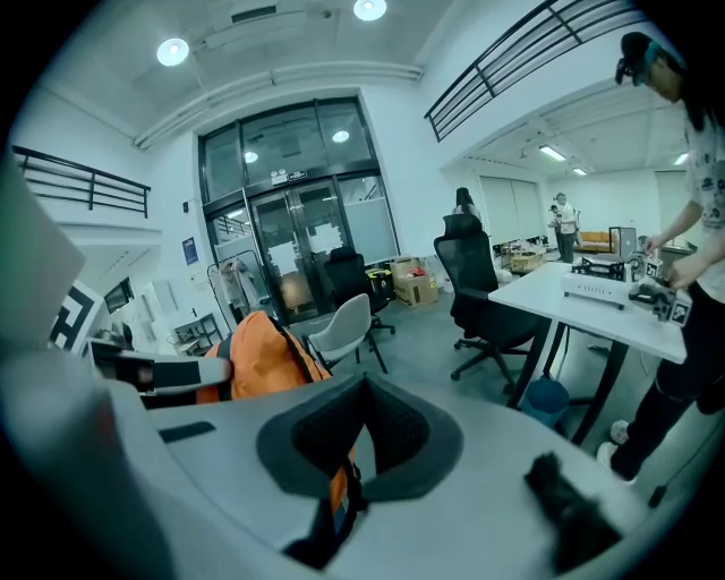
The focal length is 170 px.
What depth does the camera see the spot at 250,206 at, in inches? Approximately 103.7 inches.
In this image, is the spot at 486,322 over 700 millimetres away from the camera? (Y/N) Y.
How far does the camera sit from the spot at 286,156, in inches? Approximately 104.3 inches.
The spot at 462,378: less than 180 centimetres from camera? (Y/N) Y.
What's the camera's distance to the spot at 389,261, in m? Approximately 3.402 metres.
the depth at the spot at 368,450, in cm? Approximately 77.8 centimetres.
